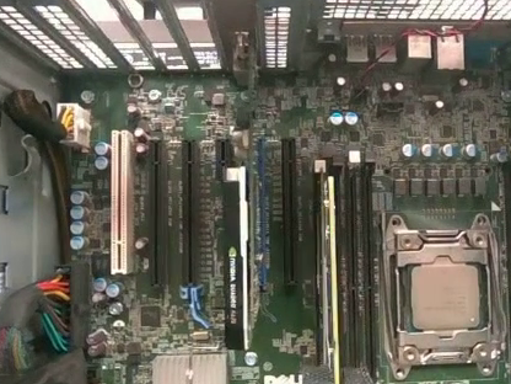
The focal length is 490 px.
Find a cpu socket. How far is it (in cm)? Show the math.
Pixel: (441, 303)
Edge pixels: (439, 231), (445, 364)
Size in pixels = √((445 − 439)² + (364 − 231)²) = 133 px
Physical size ≈ 8.3 cm
Distance = focal length × physical size ÷ size in pixels = 490 × 8.3 ÷ 133 = 30.6 cm
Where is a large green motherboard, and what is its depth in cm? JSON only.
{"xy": [399, 127], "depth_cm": 31.5}
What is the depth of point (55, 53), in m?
0.267
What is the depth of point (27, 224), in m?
0.262
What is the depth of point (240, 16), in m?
0.226
